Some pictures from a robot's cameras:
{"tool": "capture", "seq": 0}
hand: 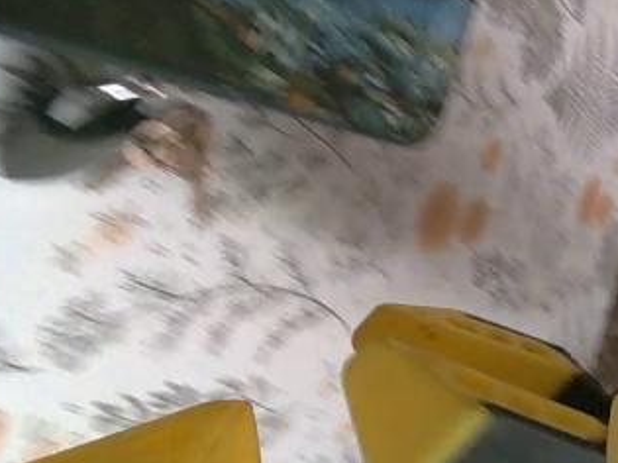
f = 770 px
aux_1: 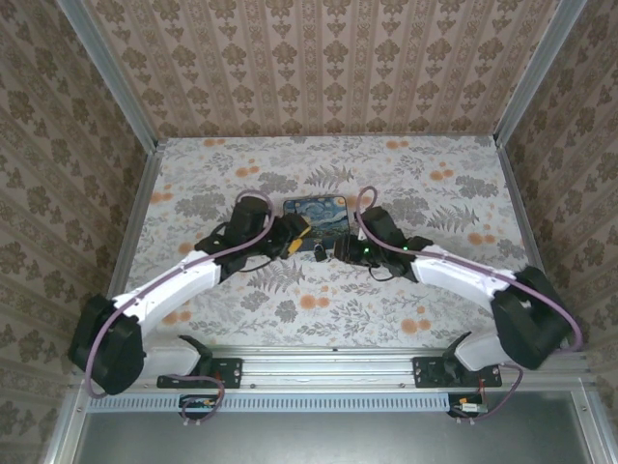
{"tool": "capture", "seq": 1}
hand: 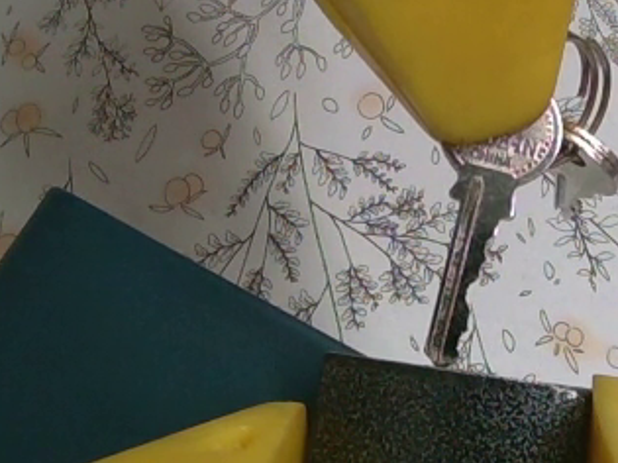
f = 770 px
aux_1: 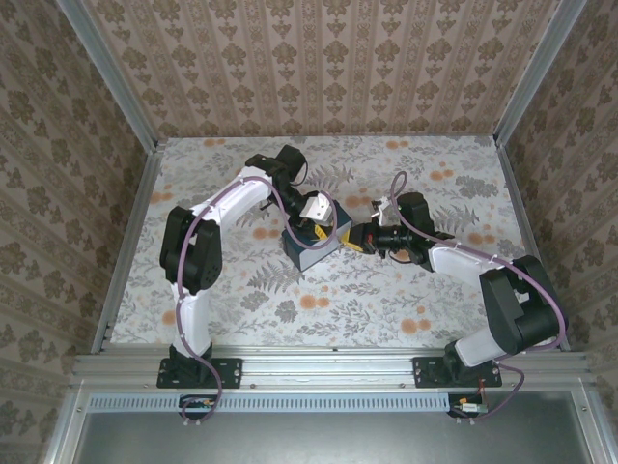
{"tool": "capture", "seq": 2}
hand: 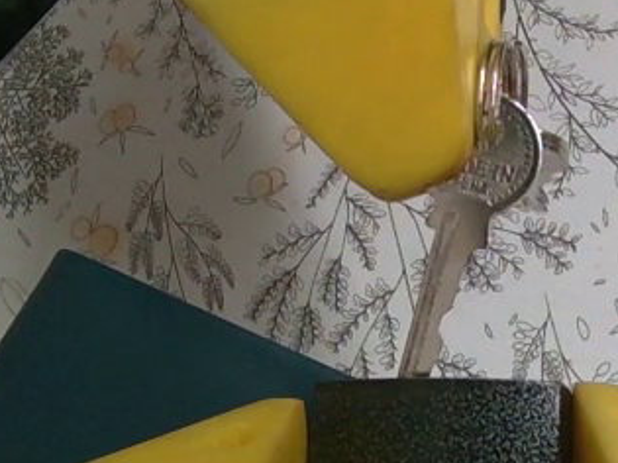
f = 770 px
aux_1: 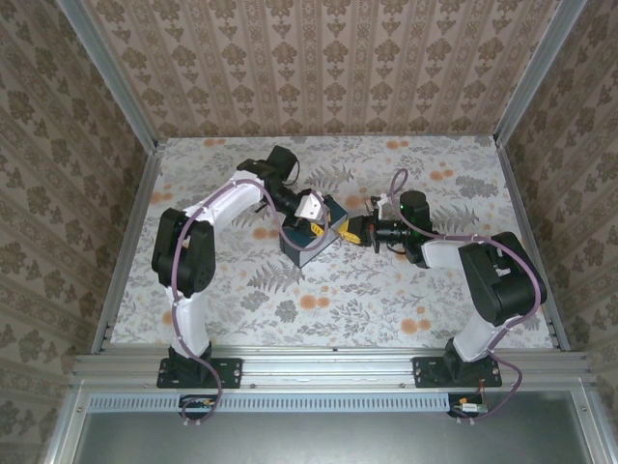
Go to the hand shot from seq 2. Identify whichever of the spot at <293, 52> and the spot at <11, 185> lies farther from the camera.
the spot at <11, 185>
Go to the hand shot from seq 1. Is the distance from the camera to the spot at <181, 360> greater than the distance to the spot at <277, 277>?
no
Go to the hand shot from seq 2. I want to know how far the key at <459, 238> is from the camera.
0.102 m from the camera.
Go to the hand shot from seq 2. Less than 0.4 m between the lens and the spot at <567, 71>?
yes
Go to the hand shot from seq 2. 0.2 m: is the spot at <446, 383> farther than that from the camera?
no
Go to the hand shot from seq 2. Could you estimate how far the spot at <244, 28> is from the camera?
I'd say 0.089 m.
